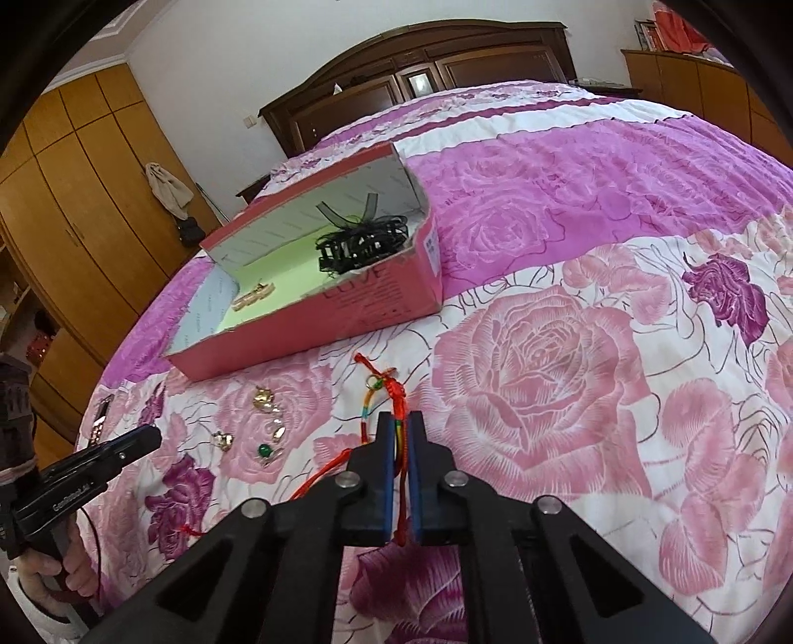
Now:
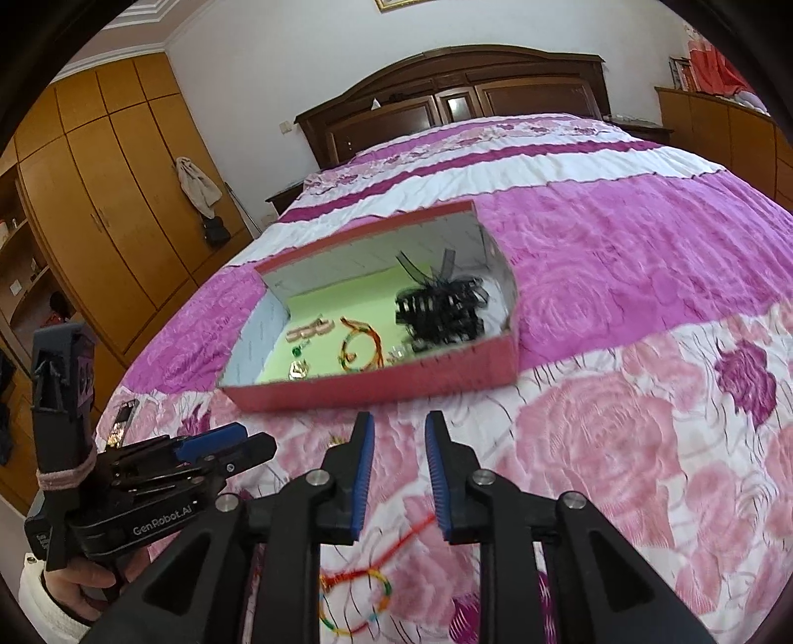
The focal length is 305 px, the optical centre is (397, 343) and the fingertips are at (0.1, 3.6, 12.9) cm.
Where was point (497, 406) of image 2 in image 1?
[416, 336]
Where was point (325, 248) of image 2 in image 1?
[261, 215]
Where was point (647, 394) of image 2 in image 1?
[594, 305]
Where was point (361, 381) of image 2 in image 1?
[276, 324]
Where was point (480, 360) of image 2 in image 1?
[387, 286]
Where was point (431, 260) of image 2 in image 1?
[359, 210]
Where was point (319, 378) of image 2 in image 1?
[238, 326]
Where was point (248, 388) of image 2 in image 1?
[186, 352]
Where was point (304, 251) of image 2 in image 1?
[242, 221]
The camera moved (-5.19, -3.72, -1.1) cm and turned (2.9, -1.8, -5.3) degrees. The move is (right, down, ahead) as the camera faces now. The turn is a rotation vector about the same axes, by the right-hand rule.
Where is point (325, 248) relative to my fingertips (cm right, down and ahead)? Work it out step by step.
Same point in image 1: (261, 215)
Lens distortion: too large to triangulate
Depth by eye: about 32.0 cm
Right of the camera: about -8.0 cm
Down from the camera: about -10.5 cm
Offset = (right, down, depth) - fingertips = (-8.0, -10.5, 32.0) - (0.1, 3.6, 12.9) = (-8.1, -14.1, 19.1) cm
Between the fingers? no
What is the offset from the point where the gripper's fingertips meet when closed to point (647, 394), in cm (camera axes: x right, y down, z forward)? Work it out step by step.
Same point in image 1: (594, 305)
Lens distortion: too large to triangulate
Depth by eye: about 15.2 cm
Right of the camera: about 16.8 cm
Down from the camera: about 3.4 cm
Offset = (right, down, depth) - fingertips = (16.8, 3.4, 15.2) - (0.1, 3.6, 12.9) = (16.7, -0.2, 2.3) cm
Between the fingers? no
